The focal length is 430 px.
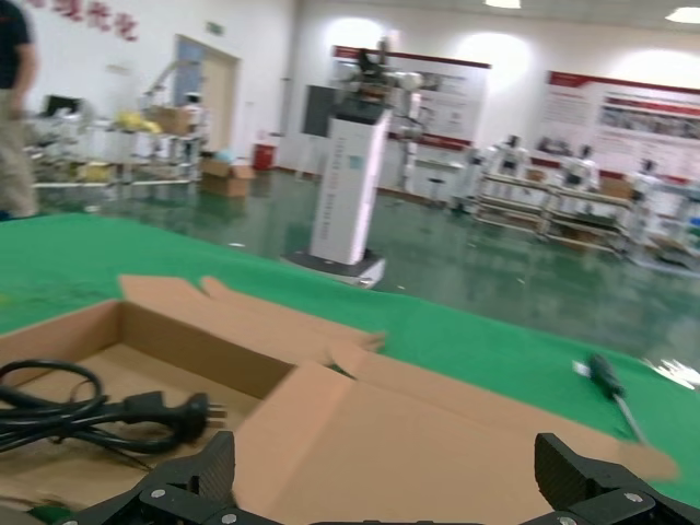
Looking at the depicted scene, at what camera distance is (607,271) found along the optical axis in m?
4.858

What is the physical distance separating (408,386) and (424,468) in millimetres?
94

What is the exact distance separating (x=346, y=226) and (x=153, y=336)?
2.126 meters

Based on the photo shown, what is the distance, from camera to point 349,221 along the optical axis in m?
2.551

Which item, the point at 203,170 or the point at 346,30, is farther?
the point at 346,30

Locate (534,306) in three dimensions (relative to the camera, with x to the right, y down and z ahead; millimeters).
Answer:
(1448, 332, 3401)

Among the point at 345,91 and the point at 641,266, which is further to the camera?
the point at 641,266

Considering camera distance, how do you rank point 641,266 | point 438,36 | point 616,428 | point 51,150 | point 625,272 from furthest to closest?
1. point 438,36
2. point 641,266
3. point 625,272
4. point 51,150
5. point 616,428

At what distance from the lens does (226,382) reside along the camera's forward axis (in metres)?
0.447

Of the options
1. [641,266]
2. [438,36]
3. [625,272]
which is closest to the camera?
[625,272]

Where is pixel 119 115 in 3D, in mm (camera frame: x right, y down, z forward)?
(-2304, -1484, 4206)

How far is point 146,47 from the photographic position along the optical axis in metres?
5.107

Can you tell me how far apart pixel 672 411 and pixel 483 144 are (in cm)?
643.2

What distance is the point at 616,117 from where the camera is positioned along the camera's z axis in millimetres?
5903

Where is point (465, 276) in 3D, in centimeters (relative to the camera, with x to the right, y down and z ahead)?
(100.7, 9.9, 382.4)

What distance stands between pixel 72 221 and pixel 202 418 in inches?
28.46

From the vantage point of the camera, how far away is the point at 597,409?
527 millimetres

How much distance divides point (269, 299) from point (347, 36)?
705.4 cm

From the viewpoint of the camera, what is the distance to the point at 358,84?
2576 mm

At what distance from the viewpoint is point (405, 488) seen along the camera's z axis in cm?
28.9

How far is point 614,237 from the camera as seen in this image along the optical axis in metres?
5.853

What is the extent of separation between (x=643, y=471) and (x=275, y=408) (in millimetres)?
297
